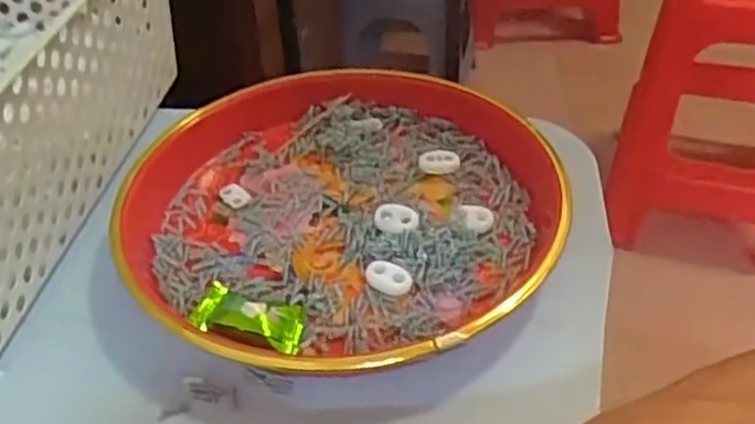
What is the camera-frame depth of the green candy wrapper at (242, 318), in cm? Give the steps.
Edges: (198, 303), (303, 332)
True span parallel to the image plane ~ 4.9 cm
Span in the image = sqrt((303 - 198)**2 + (332 - 303)**2) = 109 px
Focal length ~ 780 px
Depth = focal length * true span / span in the image = 780 * 4.9 / 109 = 35.1 cm
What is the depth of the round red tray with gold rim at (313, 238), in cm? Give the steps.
Edges: (112, 220), (571, 220)
True span parallel to the image plane ~ 23.4 cm
Span in the image = 571 - 112 = 459 px
Depth = focal length * true span / span in the image = 780 * 23.4 / 459 = 39.8 cm
